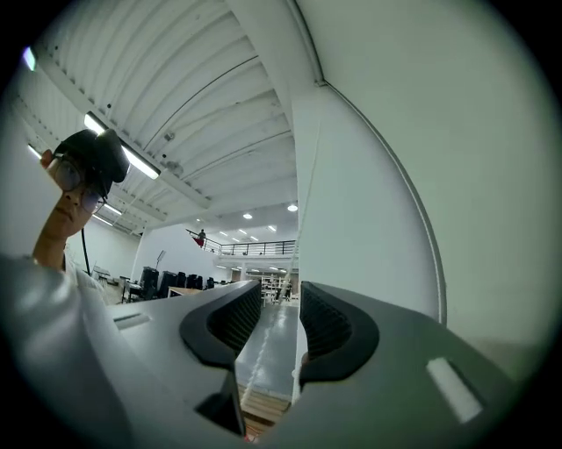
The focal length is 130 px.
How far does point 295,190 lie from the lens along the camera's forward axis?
1.65 metres

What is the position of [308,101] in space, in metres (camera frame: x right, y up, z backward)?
(0.112, 0.487, -0.428)

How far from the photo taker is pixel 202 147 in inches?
49.69

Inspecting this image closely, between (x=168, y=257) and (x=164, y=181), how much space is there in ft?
10.96

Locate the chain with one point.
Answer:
(255, 369)

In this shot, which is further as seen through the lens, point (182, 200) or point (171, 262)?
point (171, 262)

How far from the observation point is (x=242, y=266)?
4.59 metres

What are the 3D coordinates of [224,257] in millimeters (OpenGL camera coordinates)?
(-2137, -1413, -4638)

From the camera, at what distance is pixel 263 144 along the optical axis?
1245mm

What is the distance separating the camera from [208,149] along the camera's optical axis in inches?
50.88

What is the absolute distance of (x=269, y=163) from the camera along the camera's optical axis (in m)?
1.48

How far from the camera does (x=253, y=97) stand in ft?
2.74

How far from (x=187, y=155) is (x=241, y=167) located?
0.71 m

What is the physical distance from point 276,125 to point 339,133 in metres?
1.05

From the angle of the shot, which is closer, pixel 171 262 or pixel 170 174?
pixel 170 174

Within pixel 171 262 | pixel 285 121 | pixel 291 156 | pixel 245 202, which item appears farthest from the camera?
pixel 171 262

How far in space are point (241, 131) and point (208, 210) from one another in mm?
1492

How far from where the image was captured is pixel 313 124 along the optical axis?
1.117ft
